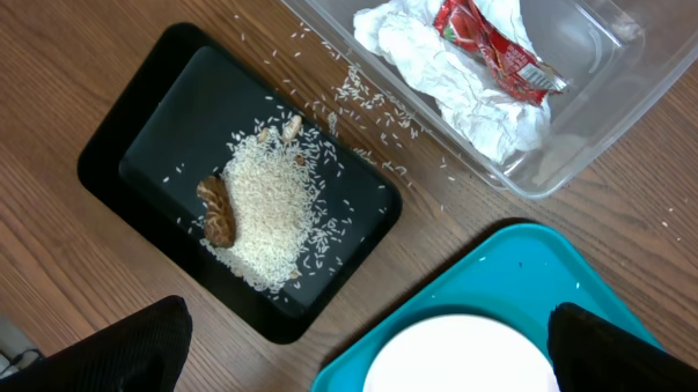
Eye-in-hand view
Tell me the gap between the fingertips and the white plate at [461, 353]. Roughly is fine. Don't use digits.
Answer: Three hundred eight millimetres
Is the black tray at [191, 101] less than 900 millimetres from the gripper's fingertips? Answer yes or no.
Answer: Yes
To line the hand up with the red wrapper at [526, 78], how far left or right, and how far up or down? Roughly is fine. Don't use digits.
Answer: One hundred twenty-three millimetres to the right, eighteen millimetres up
